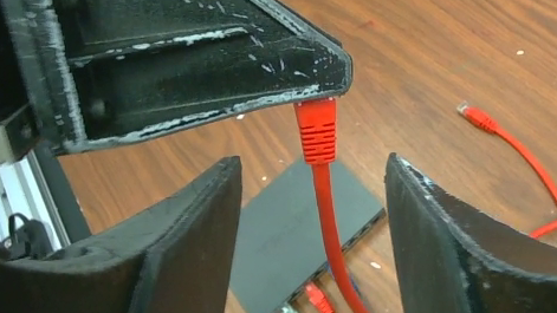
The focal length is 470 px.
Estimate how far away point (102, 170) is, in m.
0.571
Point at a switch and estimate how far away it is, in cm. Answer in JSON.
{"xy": [276, 246], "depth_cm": 44.5}
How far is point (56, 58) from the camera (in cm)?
10.8
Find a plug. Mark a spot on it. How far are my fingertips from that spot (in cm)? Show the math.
Where the fingertips would meet: at (311, 166), depth: about 14.9 cm
Plug: at (316, 129), depth: about 15.0 cm
Ahead = object depth - fingertip depth = 15.0 - 14.9 = 0.1 cm
Right of the fingertips: about 0.2 cm
Down from the fingertips: about -1.2 cm
Straight-line distance = sqrt(ahead^2 + right^2 + down^2) = sqrt(0.1^2 + 0.2^2 + (-1.2)^2) = 1.2 cm
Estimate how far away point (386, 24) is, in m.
0.566
